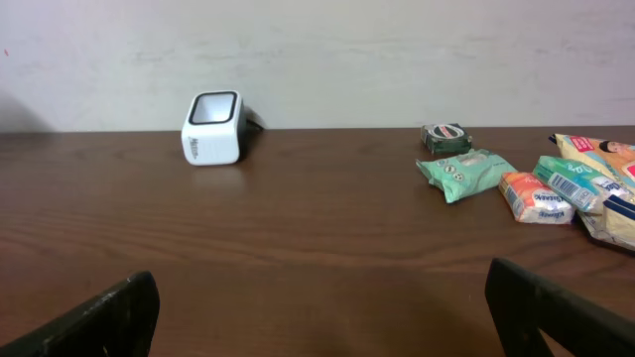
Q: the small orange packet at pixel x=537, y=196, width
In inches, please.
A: 1.9in
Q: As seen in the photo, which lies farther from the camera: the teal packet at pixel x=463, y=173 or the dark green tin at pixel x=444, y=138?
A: the dark green tin
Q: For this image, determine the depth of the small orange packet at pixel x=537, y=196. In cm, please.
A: 34.9cm
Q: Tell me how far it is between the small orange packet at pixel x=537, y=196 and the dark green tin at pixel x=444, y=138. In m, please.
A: 0.176m
